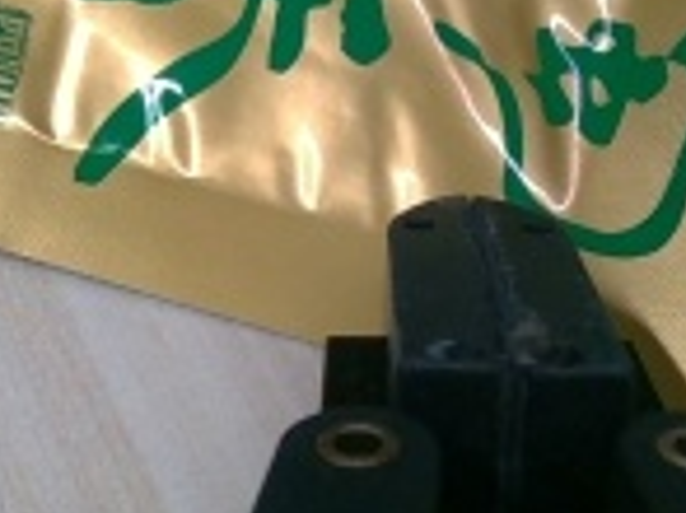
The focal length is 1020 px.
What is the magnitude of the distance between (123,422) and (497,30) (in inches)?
2.49

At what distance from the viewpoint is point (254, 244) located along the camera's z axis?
0.388 feet

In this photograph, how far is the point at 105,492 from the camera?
11.0cm

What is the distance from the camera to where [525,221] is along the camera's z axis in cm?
9.2

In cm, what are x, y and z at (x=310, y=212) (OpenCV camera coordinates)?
(-0.4, -0.5, 11.9)

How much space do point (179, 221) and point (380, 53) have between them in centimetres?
3.1

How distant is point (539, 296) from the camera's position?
0.080 metres

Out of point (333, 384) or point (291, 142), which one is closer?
point (333, 384)

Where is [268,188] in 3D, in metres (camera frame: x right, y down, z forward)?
(-0.009, -0.008, 0.120)

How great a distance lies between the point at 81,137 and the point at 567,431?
7.5cm

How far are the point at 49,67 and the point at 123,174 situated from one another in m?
0.017

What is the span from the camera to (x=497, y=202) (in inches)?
4.04

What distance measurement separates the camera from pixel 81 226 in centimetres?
12.1

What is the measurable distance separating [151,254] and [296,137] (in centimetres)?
2.2

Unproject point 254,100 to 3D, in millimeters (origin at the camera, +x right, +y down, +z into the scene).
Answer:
(-11, -19, 123)

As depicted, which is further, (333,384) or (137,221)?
(137,221)

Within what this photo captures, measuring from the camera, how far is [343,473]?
67 mm

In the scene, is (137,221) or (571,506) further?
(137,221)

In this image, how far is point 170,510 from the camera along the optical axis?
0.109 m

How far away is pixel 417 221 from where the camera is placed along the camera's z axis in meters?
0.096

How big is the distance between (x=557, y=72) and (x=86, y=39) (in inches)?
2.29
